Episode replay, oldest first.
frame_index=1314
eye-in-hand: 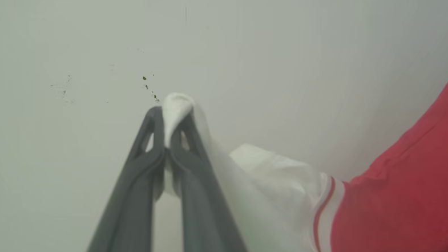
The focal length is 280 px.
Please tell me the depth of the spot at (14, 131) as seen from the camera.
About 317 millimeters.

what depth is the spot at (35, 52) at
About 316 millimeters.

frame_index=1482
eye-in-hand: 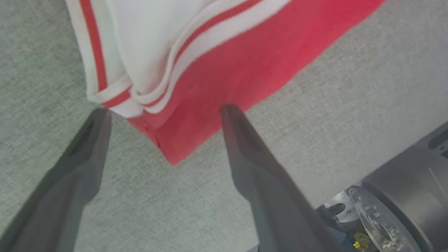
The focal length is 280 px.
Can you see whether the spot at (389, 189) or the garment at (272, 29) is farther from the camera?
The spot at (389, 189).

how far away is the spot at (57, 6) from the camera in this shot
About 88 millimeters.

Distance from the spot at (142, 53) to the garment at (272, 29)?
About 54 millimeters.

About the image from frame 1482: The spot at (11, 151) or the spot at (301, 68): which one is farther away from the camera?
The spot at (301, 68).

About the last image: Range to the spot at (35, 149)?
About 109 millimeters.

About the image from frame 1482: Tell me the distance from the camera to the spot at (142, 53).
About 100 millimeters.

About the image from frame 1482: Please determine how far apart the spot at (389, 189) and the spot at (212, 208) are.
About 310 millimeters.

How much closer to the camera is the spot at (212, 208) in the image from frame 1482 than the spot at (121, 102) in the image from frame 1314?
198 millimeters.

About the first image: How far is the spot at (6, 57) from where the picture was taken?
About 306 millimeters.

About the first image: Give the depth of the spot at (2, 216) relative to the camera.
About 295 millimeters.

